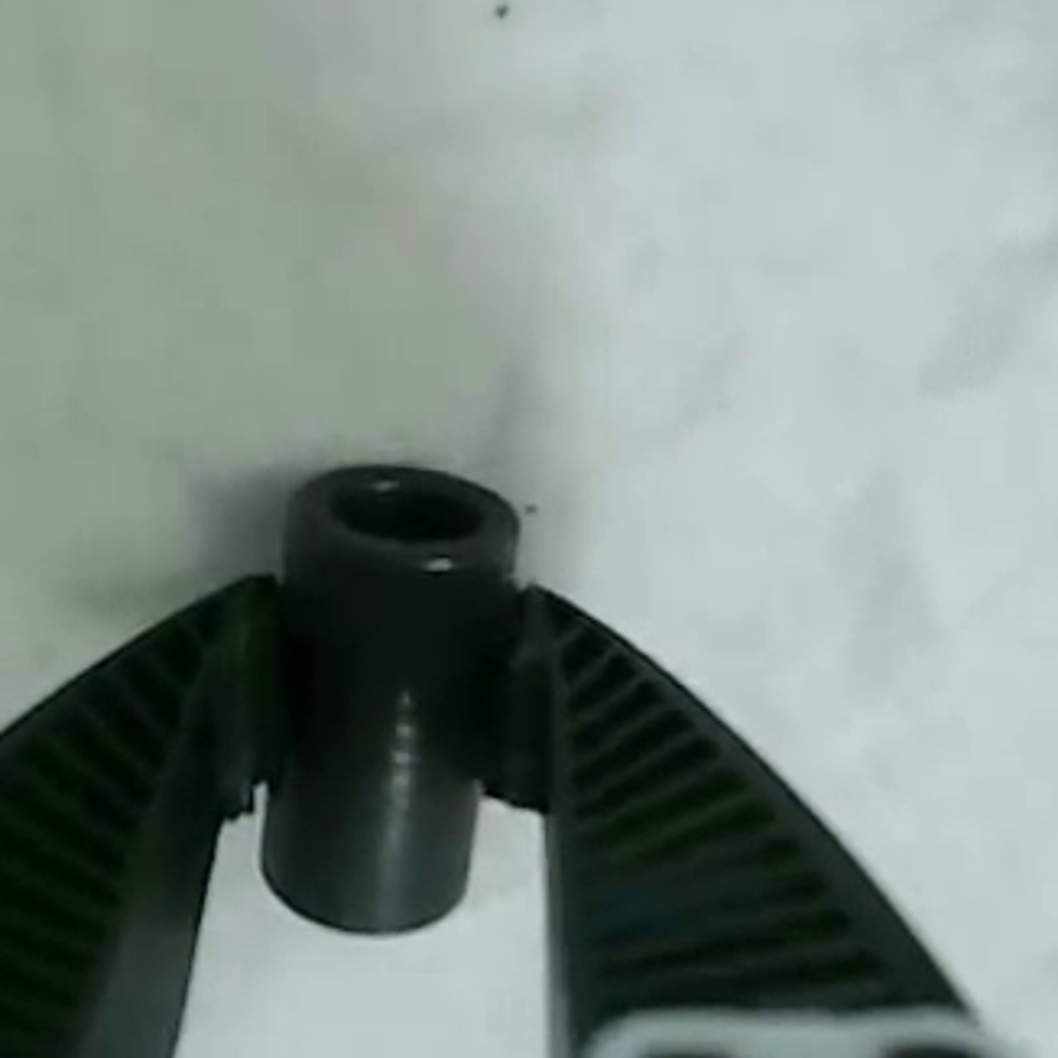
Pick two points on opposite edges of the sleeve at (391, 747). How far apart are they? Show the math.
Actual span ≈ 4.1 cm
Edges: (378, 931), (411, 468)
Span in the image = √((411 − 378)² + (931 − 468)²) = 464 px
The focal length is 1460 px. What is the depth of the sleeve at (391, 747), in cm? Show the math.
Distance = focal length × actual span ÷ span in the image = 1460 × 4.1 ÷ 464 = 12.9 cm
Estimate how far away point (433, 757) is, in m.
0.125
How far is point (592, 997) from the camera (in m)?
0.083
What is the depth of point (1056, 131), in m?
0.125
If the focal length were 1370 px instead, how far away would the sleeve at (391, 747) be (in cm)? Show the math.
Distance = focal length × actual span ÷ span in the image = 1370 × 4.1 ÷ 464 = 12.1 cm
